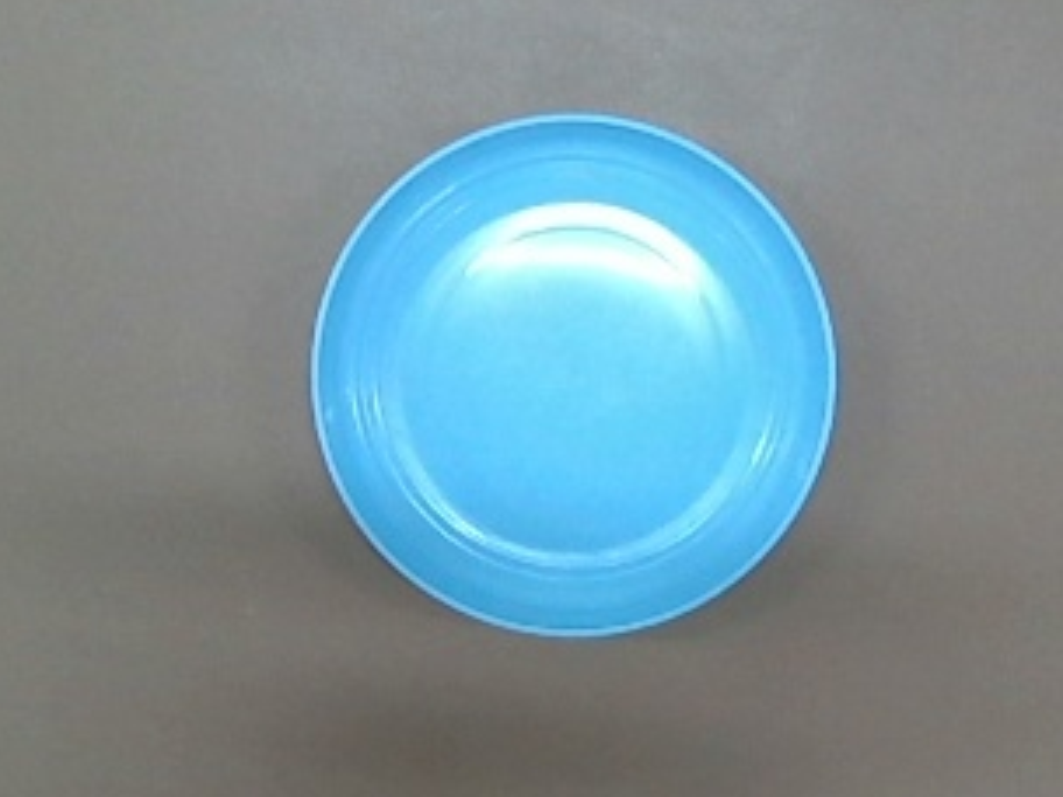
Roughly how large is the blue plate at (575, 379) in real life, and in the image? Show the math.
Actual size ≈ 19.9 cm
Opposite edges: (312, 377), (837, 377)
Size in the image = 837 - 312 = 525 px
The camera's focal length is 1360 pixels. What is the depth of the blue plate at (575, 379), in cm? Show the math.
Depth = focal length · actual size / size in the image = 1360 · 19.9 / 525 = 51.6 cm
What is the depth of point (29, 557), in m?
0.542
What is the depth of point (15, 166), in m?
0.517
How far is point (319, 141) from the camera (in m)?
0.518
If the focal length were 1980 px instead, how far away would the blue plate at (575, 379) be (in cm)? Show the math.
Depth = focal length · actual size / size in the image = 1980 · 19.9 / 525 = 75.1 cm
